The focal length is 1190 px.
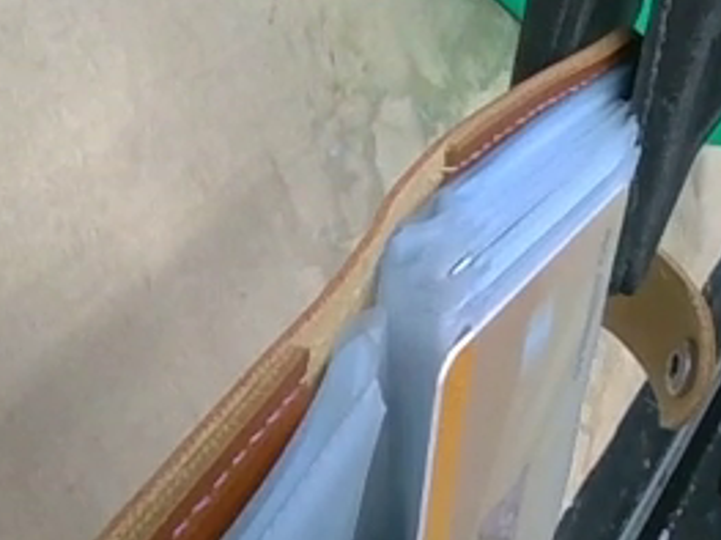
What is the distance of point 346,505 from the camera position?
114 mm

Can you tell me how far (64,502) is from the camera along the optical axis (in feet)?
0.82

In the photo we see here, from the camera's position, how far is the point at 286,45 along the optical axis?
34.3 cm

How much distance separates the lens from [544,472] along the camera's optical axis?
164mm

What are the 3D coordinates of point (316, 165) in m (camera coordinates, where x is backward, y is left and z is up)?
(-0.336, 0.011, 0.028)

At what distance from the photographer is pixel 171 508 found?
0.317ft

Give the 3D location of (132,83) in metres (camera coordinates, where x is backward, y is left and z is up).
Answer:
(-0.300, 0.054, 0.044)

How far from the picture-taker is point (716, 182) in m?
0.50

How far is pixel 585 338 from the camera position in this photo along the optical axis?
0.539 feet

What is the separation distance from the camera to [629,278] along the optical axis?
0.18 meters

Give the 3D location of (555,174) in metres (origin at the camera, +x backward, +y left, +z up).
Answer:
(-0.150, -0.025, 0.012)

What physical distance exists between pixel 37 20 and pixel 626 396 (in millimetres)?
228

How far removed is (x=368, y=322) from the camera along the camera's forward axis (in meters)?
0.12
